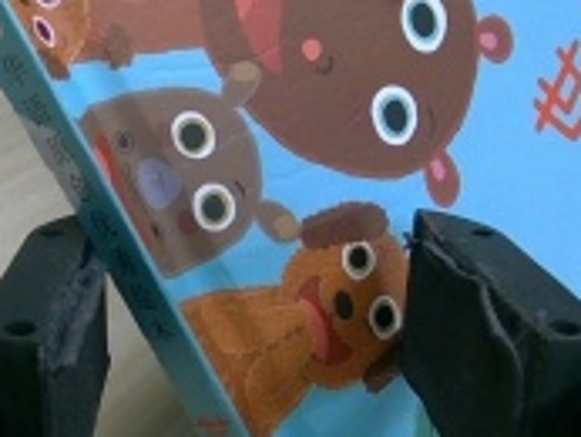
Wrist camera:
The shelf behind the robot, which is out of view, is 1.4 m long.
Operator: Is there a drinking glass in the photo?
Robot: No, there is no drinking glass in the photo.
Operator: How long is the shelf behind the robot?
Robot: The shelf behind the robot is 1.4 m long.
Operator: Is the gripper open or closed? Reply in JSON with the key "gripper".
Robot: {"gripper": "open"}
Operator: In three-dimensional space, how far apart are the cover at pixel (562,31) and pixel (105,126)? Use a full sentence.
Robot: The vector from the cover at pixel (562,31) to pixel (105,126) has a length of 9.0 centimeters.
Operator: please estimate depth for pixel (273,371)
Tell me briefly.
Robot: The photo places pixel (273,371) at a depth of 9.7 centimeters.
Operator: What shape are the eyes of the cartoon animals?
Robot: The cartoon animals' eyes are round.
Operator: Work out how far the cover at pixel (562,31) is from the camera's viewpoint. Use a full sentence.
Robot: Along the camera's viewing axis, the cover at pixel (562,31) is 13.7 centimeters out.
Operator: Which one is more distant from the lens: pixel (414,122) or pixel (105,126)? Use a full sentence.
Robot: Of pixel (414,122) and pixel (105,126), the more remote from the camera is pixel (414,122).
